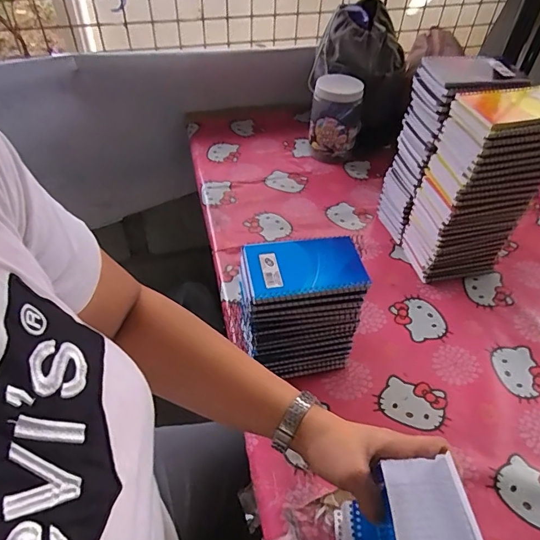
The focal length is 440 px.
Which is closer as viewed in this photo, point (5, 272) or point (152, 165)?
point (5, 272)

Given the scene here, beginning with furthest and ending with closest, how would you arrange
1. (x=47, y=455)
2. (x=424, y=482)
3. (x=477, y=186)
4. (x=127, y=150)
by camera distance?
(x=127, y=150) > (x=477, y=186) > (x=424, y=482) > (x=47, y=455)

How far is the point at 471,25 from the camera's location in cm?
113.9

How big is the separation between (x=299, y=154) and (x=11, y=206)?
0.779 metres

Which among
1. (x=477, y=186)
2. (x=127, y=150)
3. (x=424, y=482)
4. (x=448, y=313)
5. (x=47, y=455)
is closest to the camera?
(x=47, y=455)

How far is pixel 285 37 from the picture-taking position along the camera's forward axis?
102.3 centimetres

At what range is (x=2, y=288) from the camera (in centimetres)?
23.6

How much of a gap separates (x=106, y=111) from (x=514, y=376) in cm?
97.4

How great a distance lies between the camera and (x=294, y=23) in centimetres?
101.3

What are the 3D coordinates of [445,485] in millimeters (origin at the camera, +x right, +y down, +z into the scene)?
(141, 173, 349)

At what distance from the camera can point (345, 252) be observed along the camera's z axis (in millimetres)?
520

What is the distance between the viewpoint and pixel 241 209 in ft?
2.745

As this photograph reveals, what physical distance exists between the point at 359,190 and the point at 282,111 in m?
0.346

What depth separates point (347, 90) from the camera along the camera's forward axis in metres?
0.863

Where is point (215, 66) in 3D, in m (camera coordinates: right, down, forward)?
(-0.127, -0.476, 1.025)

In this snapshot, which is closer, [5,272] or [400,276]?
[5,272]

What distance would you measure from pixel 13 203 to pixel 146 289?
0.182 m

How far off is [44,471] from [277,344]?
336 millimetres

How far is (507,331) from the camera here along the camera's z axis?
2.127 feet

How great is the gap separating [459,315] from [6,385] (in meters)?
0.618

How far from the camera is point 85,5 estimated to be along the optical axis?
88.3 centimetres

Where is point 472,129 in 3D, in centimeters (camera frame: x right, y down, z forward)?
(25.2, -17.5, 54.4)

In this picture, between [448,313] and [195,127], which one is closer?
[448,313]
